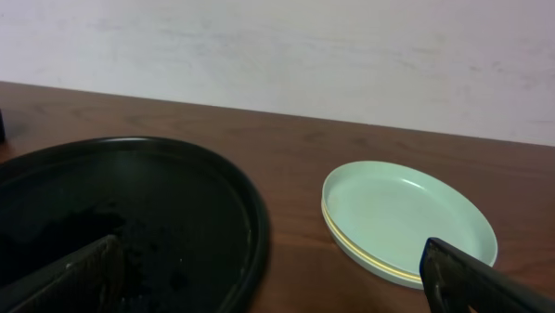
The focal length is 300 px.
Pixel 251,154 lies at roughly 47.0 centimeters from the camera.
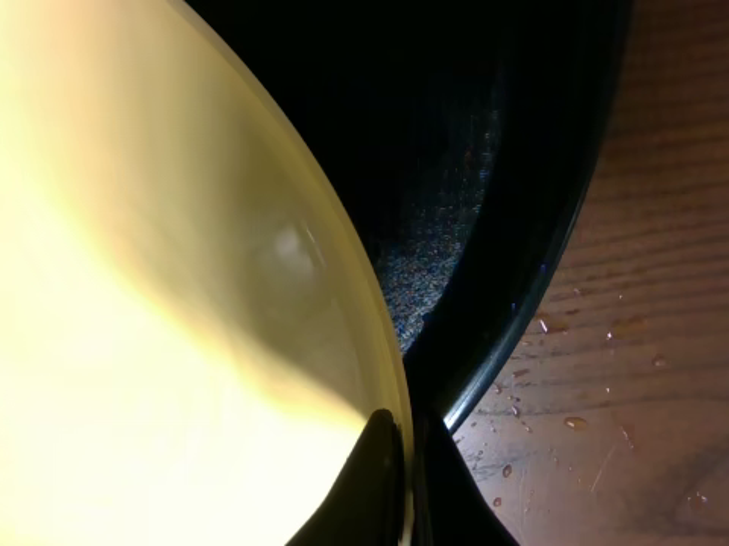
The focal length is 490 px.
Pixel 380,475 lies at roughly 6.8 centimeters from the camera.
